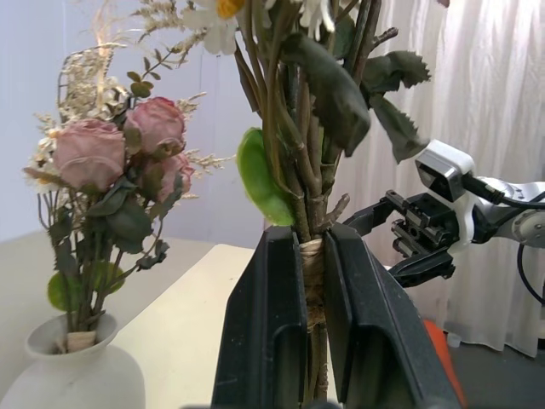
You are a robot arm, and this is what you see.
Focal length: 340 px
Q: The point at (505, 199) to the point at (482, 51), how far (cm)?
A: The distance is about 128.0 cm.
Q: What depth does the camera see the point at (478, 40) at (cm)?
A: I'd say 124.7 cm.
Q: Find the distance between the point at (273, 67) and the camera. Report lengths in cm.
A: Somewhere near 7.6 cm.
